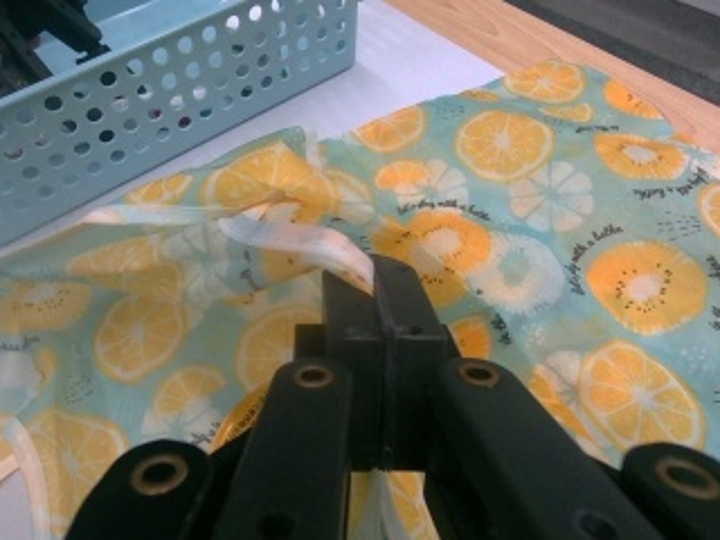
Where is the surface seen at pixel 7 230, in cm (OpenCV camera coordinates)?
(-19.9, -2.2, 25.9)

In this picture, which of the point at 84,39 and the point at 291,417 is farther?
the point at 84,39

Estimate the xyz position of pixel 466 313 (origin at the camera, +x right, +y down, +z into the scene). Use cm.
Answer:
(4.9, 2.1, 23.4)

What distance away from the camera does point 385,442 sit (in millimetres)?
83

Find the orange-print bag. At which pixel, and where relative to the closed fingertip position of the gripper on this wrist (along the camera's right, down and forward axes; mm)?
(565, 212), offset (108, -37, 153)

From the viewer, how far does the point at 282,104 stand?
327mm

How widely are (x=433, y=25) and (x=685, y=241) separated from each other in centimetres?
26.6

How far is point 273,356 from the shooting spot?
21.9 cm

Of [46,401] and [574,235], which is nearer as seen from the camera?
[46,401]

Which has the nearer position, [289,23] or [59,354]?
[59,354]

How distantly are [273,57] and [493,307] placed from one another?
0.20m

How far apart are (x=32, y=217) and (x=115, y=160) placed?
56mm

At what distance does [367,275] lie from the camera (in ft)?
0.37

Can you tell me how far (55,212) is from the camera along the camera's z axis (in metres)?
0.27

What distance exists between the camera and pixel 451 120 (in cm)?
30.1

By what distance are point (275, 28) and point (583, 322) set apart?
0.23m

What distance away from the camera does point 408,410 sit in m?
0.08

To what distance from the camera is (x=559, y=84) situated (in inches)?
12.71
